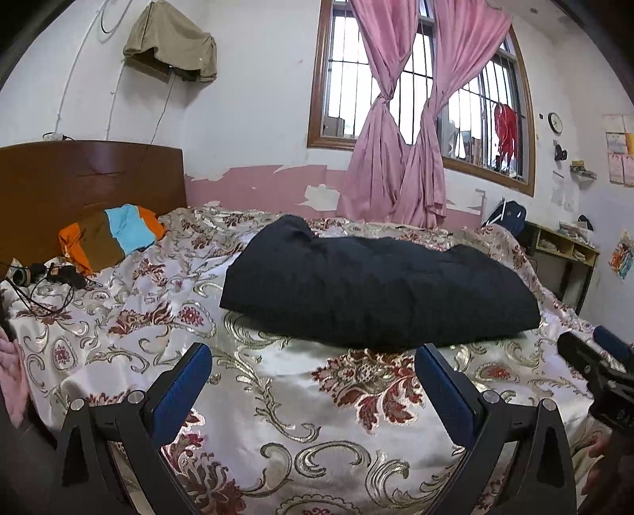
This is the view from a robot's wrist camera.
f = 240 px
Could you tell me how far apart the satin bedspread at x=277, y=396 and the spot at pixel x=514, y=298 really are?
0.399 m

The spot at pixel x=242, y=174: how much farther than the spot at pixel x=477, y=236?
0.264 m

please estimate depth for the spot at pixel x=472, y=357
0.306 m

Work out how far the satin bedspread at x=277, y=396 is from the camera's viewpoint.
0.270 m

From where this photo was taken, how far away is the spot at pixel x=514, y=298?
0.308 m

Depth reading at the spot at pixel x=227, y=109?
1.312 m

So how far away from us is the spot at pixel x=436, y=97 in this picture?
1.146 m

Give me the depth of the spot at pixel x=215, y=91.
1.260 m

